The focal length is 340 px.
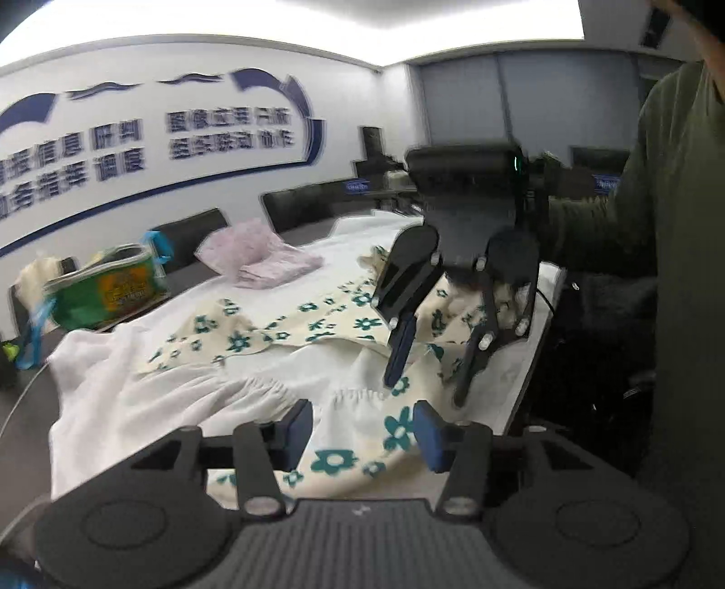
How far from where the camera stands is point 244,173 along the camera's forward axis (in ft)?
8.994

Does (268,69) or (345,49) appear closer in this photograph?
(268,69)

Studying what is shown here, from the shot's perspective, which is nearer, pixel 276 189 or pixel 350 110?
pixel 276 189

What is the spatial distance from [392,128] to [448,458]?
497.5 cm

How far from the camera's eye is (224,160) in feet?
8.359

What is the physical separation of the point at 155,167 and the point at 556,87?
4.403 metres

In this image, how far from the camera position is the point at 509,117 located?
3366 mm

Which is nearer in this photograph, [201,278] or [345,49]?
[201,278]

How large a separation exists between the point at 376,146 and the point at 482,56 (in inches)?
79.27

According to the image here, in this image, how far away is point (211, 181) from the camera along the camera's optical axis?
2.508 metres

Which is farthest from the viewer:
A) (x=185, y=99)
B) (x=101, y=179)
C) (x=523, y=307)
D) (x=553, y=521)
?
(x=185, y=99)

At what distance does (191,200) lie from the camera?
2.404m

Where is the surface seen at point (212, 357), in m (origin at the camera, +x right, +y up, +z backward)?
(-0.174, -0.032, -0.361)

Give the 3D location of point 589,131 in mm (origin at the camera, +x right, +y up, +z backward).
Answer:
(2703, 2367, -2818)

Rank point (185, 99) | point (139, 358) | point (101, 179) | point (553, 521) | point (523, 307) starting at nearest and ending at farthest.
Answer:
point (553, 521) < point (523, 307) < point (139, 358) < point (101, 179) < point (185, 99)

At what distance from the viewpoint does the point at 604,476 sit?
0.060m

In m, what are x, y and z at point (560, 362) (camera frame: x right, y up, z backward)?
(0.372, -0.062, -0.556)

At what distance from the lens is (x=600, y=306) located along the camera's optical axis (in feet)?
1.727

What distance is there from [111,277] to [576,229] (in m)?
0.853

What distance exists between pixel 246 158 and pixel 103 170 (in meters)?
1.362

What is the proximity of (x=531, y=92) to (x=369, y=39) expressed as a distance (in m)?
2.171

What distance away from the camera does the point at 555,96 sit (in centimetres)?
287.4

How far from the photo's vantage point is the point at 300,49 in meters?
2.774
